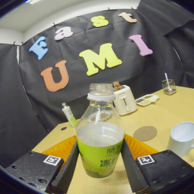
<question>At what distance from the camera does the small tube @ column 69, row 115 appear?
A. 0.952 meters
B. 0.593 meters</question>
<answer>B</answer>
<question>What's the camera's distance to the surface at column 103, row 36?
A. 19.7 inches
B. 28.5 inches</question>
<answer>B</answer>
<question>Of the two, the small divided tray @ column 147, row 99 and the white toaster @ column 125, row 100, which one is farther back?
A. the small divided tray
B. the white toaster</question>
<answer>A</answer>
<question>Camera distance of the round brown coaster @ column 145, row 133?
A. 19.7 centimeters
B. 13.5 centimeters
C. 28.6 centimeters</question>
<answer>C</answer>
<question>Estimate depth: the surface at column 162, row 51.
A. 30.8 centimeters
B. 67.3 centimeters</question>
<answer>B</answer>
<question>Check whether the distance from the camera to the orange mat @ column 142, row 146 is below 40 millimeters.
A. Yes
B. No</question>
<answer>B</answer>
